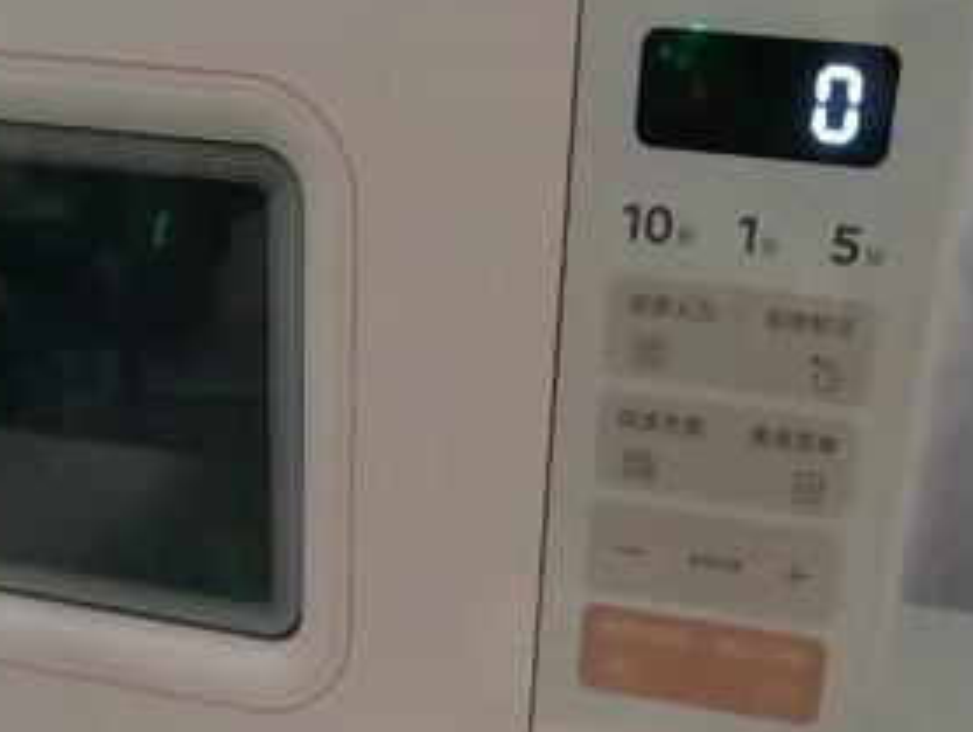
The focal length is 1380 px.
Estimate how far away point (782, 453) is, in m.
0.311
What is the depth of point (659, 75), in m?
0.286
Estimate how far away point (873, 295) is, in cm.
29.4
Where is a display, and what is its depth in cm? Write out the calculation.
Position in the image: (719, 92)
Opposite edges: (642, 82), (892, 109)
Size in pixels = √((892 − 642)² + (109 − 82)²) = 251 px
Physical size ≈ 5.2 cm
Distance from the camera = focal length × physical size / size in pixels = 1380 × 5.2 / 251 = 28.6 cm
